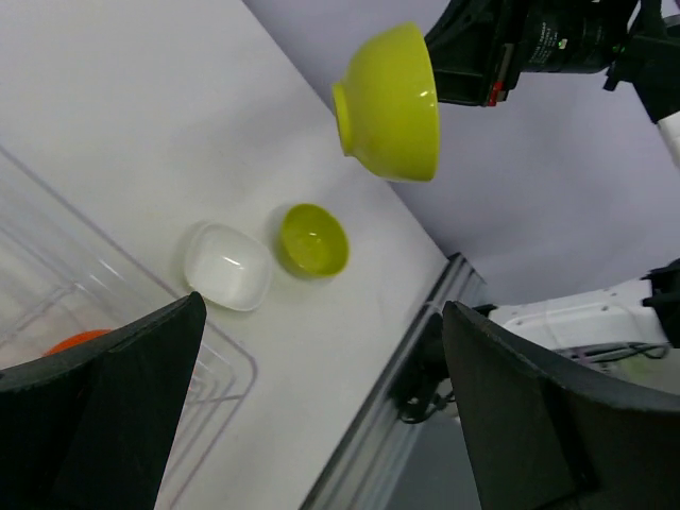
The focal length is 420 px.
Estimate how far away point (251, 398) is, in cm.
48.9
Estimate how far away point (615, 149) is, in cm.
64.1
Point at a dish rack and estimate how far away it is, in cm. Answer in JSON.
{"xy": [69, 282], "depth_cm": 42.1}
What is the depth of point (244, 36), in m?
0.74
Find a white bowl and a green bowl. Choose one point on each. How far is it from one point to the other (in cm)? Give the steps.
White bowl: pixel (227, 266), depth ≈ 53.1 cm
Green bowl: pixel (315, 244), depth ≈ 61.8 cm
Gap across the image ≈ 11.0 cm
Depth gap = 61.8 − 53.1 = 8.7 cm
Total distance = √(gap across the image² + depth gap²) = √(11.0² + 8.7²) = 14.0 cm
